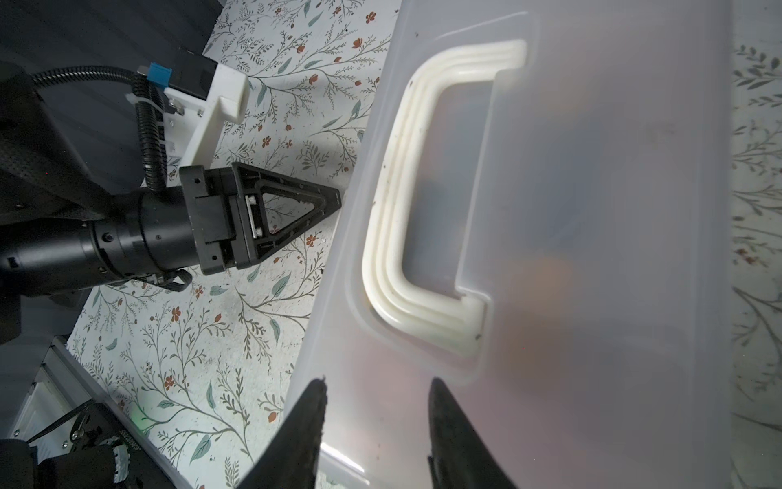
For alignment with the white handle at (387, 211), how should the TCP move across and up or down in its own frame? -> Right 6 millimetres, up 41 millimetres.
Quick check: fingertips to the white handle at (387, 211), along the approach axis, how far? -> 55 millimetres.
